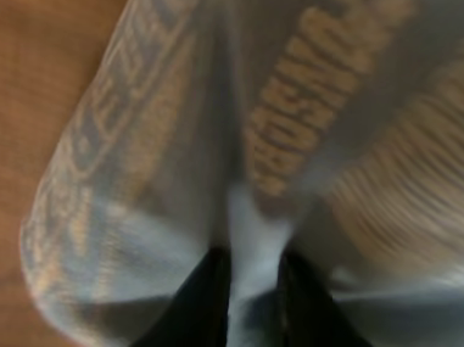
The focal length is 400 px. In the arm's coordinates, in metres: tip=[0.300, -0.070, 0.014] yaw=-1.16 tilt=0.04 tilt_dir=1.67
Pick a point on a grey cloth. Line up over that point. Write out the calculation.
Grey cloth: at (361, 105)
Where the gripper would land: (255, 222)
Offset right in the image ~ 0.026 m
Offset up in the image ~ 0.035 m
Image right, in the arm's axes = (cos(yaw), sin(yaw)) = (cos(-1.16), sin(-1.16)) = (0.399, -0.917)
Image up, in the arm's axes = (-sin(yaw), cos(yaw)) = (0.917, 0.399)
Move = offset right * image right + offset up * image up = 0.026 * (0.399, -0.917) + 0.035 * (0.917, 0.399) = (0.042, -0.010) m
Goal = tip + move = (0.300, -0.070) + (0.042, -0.010) = (0.342, -0.080) m
Distance to move = sqrt(0.042**2 + (-0.010)**2) = 0.043 m
Lined up before the move (within 0.02 m)? 0.043 >= 0.02, so no
